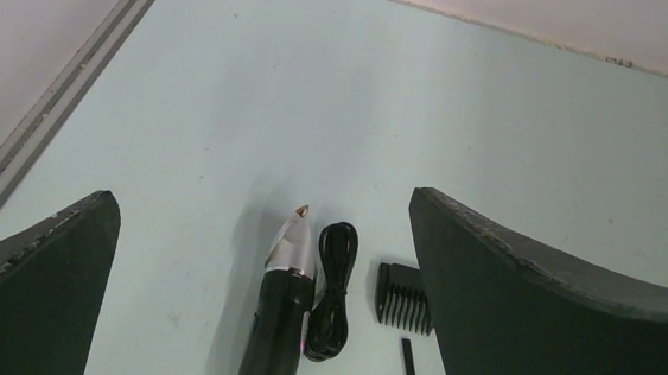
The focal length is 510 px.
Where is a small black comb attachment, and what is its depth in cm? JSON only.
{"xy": [402, 304], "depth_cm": 40.0}
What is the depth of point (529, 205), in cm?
48.1
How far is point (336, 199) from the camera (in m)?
0.46
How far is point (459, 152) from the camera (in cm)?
51.1
